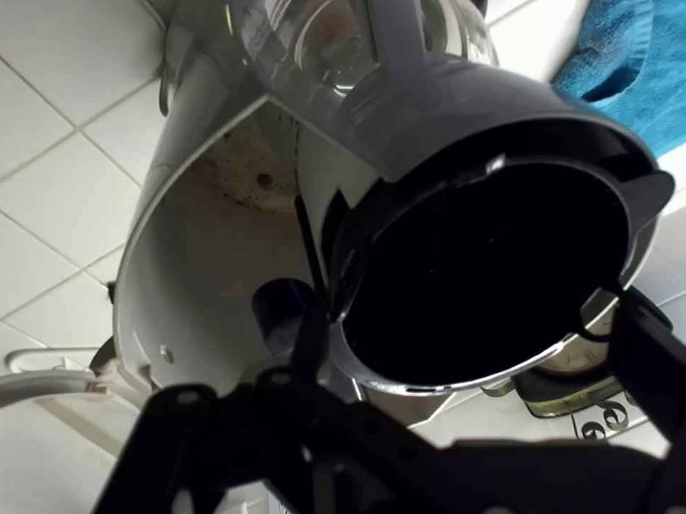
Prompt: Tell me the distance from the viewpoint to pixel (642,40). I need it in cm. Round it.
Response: about 46 centimetres

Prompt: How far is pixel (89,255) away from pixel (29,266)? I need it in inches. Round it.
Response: about 2 inches

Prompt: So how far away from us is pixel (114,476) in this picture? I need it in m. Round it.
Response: about 0.09 metres

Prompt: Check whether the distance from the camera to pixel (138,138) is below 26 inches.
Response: yes

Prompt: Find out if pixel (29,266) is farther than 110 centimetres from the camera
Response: no

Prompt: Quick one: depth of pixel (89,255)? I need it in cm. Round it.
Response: about 54 centimetres

